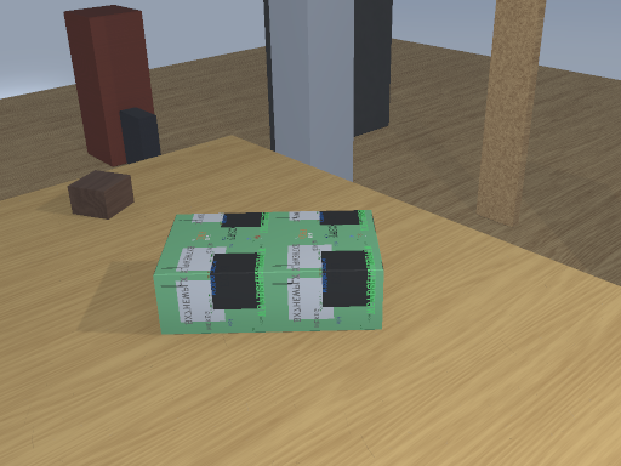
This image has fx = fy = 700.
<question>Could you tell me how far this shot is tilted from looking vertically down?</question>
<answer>about 63°</answer>
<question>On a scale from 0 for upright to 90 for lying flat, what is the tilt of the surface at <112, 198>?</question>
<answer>about 0°</answer>
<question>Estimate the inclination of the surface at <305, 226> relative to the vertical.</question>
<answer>about 90°</answer>
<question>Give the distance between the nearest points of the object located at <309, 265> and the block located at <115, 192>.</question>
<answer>about 0.16m</answer>
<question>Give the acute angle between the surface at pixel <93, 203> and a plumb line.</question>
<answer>about 0°</answer>
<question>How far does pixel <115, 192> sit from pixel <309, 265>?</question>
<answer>about 0.35m</answer>
